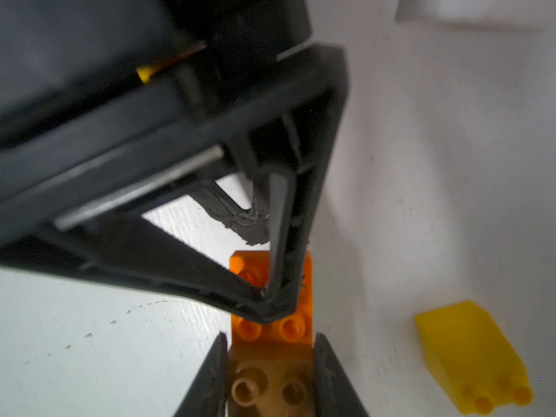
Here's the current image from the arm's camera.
From this vantage point, how far off is the point at (383, 116)?
(1) 527 mm
(2) 334 mm
(3) 134 mm
(4) 212 mm
Answer: 3
The orange lego plate near (289, 329) closer than 60 mm to the lens?
(1) No
(2) Yes
Answer: 1
Find the difference in distance from the camera, the point at (414, 340) versus the brown lego brick near (268, 387).
(1) 124 mm
(2) 61 mm
Answer: 2
Need the farther of the point at (388, 246) and the point at (219, 358) from the camera.
(1) the point at (219, 358)
(2) the point at (388, 246)
Answer: 2
